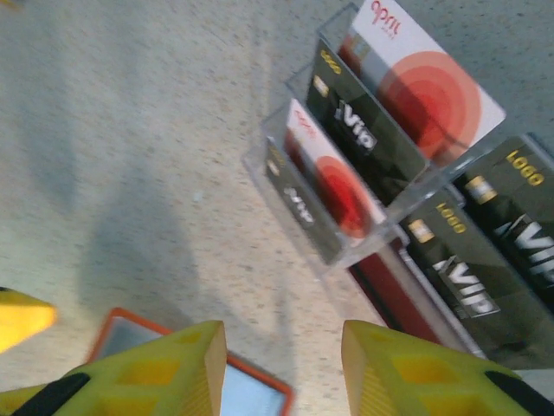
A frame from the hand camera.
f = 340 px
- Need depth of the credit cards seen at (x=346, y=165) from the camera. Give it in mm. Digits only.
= 177
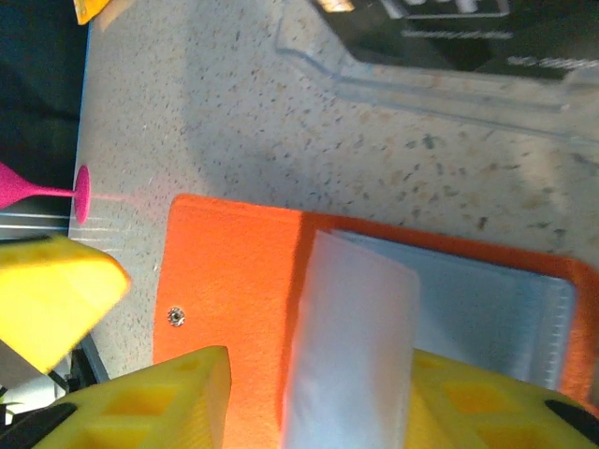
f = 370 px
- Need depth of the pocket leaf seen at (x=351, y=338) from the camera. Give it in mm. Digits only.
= 106
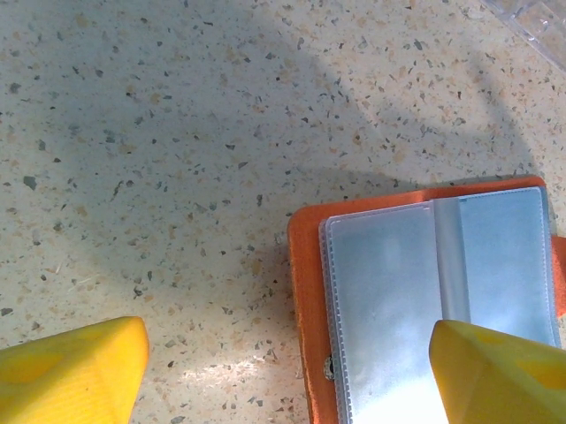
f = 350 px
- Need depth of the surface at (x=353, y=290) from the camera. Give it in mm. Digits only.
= 109
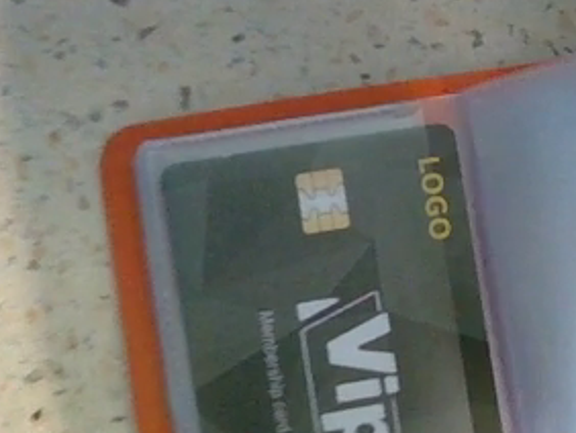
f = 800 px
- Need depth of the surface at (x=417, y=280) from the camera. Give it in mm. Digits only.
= 146
